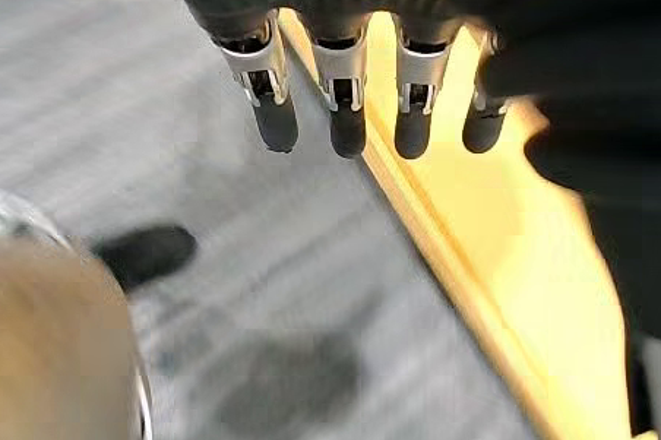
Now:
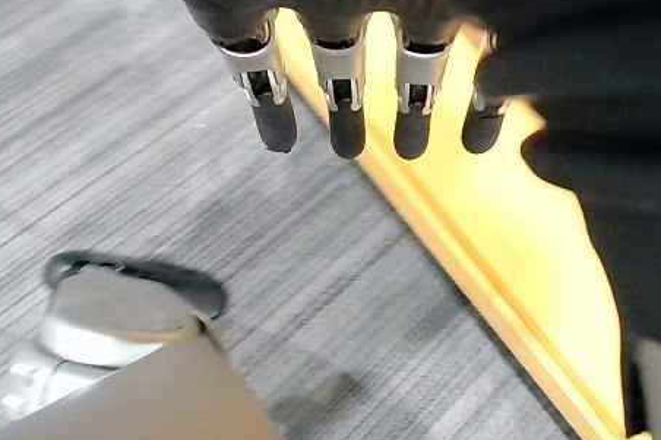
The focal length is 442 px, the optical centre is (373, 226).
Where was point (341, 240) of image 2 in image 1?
[314, 205]
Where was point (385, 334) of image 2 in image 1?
[349, 296]
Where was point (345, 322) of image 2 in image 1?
[313, 283]
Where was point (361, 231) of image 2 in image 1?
[334, 198]
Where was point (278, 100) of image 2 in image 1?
on the gripper
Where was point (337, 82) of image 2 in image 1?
on the gripper
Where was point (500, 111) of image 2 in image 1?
on the gripper
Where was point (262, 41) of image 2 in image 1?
on the gripper
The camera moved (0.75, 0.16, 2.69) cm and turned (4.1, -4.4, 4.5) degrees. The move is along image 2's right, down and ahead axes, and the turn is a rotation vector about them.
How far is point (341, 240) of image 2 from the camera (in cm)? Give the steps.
Same point in image 1: (314, 205)
Lens distortion: small
Without the rotation = (314, 205) rotated by (-4.1, 4.4, -4.5) degrees = (348, 240)
Disparity in x = 348 - 341 = 7 px, too small to triangulate
Depth ≈ 57.0 cm
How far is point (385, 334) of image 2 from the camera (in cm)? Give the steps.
Same point in image 1: (349, 296)
Lens distortion: small
Without the rotation = (349, 296) rotated by (-4.1, 4.4, -4.5) degrees = (390, 329)
Disparity in x = 390 - 385 = 5 px, too small to triangulate
Depth ≈ 56.8 cm
